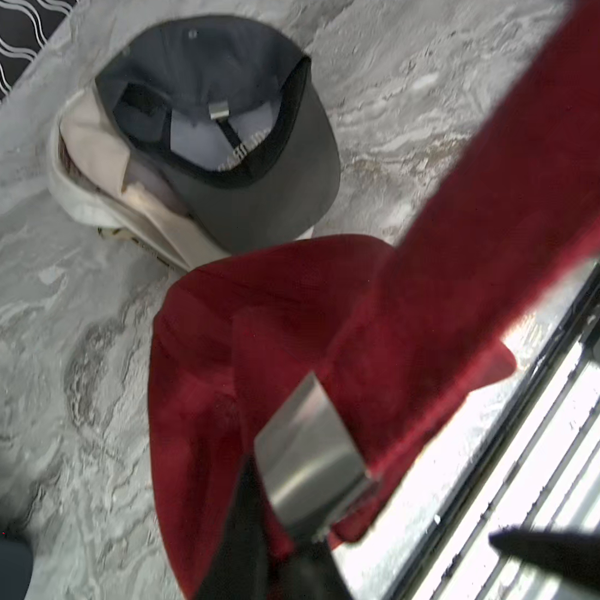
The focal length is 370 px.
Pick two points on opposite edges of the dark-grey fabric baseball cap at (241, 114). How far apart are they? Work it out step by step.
Physical span ~ 17.2 cm
Edge pixels: (168, 180), (308, 56)
Span in the image = sqrt((308 - 168)**2 + (180 - 56)**2) = 187 px
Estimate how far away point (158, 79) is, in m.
0.355
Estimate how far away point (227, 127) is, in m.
0.398
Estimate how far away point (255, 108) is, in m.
0.390
